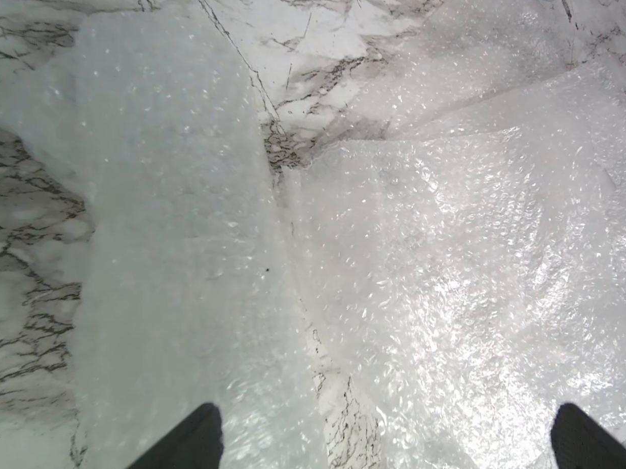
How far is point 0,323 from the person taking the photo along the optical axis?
20.2cm

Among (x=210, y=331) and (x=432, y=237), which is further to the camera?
(x=432, y=237)

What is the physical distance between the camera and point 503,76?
31.8cm

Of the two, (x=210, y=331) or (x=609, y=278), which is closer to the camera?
(x=210, y=331)

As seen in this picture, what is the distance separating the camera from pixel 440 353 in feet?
0.830

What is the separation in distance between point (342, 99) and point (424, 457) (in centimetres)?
26.0

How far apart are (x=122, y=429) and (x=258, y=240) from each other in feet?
0.265

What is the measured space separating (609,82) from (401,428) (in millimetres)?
433

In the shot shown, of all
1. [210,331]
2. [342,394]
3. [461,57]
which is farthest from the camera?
[461,57]

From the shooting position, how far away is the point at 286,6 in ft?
0.878

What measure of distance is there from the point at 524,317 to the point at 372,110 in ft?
0.713

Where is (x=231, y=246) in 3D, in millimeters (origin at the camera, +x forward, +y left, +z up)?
(157, 33, -5)

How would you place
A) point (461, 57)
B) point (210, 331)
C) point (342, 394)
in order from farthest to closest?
point (461, 57) > point (342, 394) > point (210, 331)

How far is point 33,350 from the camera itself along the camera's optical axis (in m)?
0.203

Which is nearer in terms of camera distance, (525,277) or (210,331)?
(210,331)

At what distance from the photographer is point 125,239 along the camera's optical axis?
154 millimetres

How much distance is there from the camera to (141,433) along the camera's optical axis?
0.141 meters

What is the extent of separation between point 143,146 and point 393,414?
21.5cm

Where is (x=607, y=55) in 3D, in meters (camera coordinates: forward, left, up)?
(0.375, -0.387, 0.223)

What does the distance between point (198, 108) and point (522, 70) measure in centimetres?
33.8

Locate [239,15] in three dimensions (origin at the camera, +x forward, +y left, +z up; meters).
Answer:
(0.258, 0.050, 0.148)

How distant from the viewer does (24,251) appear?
0.209m

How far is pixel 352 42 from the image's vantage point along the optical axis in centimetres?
27.8
